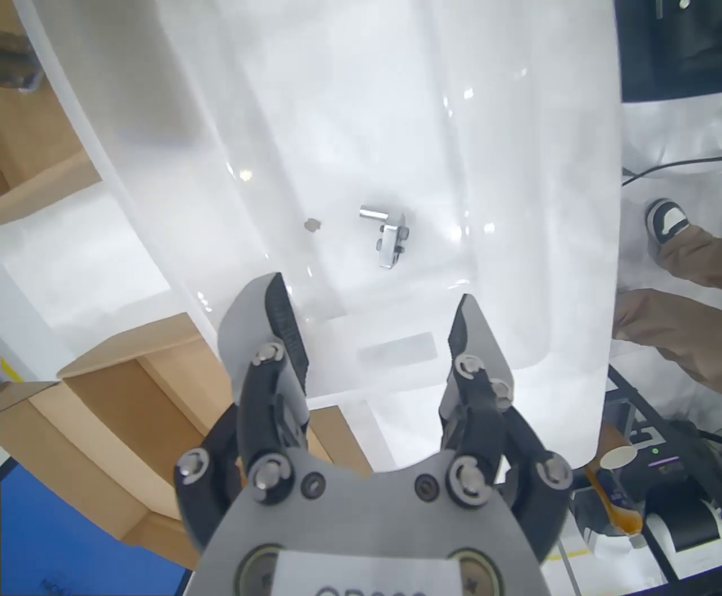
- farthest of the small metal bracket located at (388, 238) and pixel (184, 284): the small metal bracket located at (388, 238)
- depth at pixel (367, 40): 0.16 meters
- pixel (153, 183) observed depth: 0.14 meters
